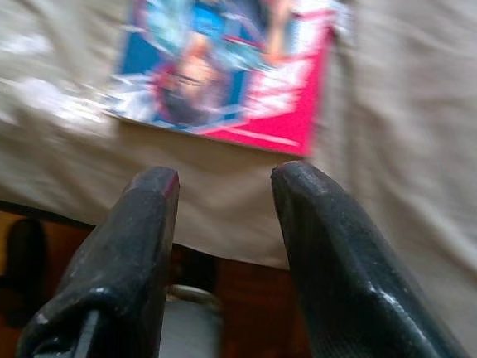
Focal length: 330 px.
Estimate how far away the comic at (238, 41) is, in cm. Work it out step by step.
Real size ≈ 14.4 cm
Edges: (127, 19), (324, 59)
Size in pixels = √((324 - 127)² + (59 - 19)²) = 201 px
Distance from the camera = focal length · real size / size in pixels = 330 · 14.4 / 201 = 23.6 cm
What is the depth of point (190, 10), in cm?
23.8
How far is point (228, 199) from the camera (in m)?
0.253
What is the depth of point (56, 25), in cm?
24.5
